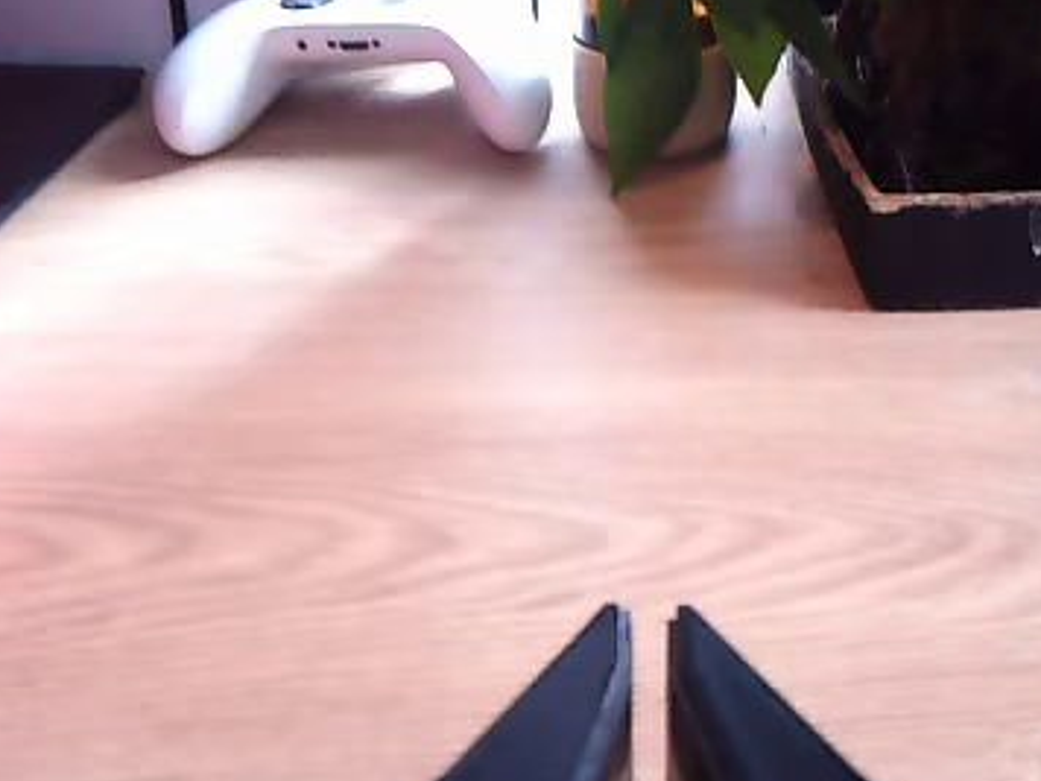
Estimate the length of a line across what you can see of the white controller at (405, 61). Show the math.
Real size ≈ 15.0 cm
Edge pixels: (164, 64), (536, 60)
Size in pixels = sqrt((536 - 164)^2 + (64 - 60)^2) = 372 px
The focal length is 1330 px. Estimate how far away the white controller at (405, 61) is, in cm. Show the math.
Depth = focal length * real size / size in pixels = 1330 * 15.0 / 372 = 53.6 cm
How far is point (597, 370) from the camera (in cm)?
40.5
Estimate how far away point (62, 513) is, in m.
0.356
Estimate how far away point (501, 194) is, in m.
0.504
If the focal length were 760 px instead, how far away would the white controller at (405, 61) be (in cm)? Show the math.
Depth = focal length * real size / size in pixels = 760 * 15.0 / 372 = 30.6 cm
